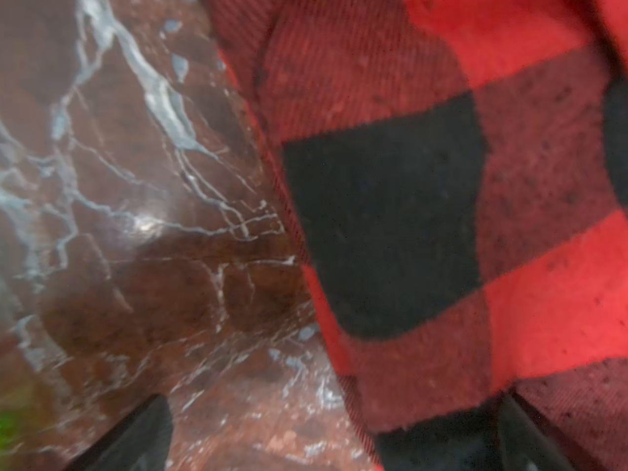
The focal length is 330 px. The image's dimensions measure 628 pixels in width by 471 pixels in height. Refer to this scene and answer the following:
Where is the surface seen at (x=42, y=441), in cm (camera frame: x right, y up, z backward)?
(-8.2, -5.8, -10.8)

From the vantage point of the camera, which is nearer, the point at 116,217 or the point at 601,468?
the point at 601,468

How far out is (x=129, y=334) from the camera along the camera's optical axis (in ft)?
0.332

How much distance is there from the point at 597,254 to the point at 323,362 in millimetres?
84

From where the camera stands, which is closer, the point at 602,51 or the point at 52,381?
the point at 602,51

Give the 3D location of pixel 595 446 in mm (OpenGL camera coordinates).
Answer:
(82, -58, -94)

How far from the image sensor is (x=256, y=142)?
90mm

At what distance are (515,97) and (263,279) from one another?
79 mm

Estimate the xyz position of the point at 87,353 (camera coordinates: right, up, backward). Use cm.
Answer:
(-6.5, -3.2, -10.1)

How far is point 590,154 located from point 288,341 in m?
0.094

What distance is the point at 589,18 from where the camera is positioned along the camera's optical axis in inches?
2.55

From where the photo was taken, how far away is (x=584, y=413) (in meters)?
0.093

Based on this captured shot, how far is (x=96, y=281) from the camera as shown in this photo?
9.6 centimetres

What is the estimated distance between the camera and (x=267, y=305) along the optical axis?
0.104 meters

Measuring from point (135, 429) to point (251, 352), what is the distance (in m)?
0.035

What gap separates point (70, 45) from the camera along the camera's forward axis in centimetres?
7.9

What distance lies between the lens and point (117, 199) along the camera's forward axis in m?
0.090

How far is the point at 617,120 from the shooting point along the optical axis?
7.0 centimetres

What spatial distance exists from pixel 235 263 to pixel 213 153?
0.030 metres

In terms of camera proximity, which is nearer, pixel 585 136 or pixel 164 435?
pixel 585 136
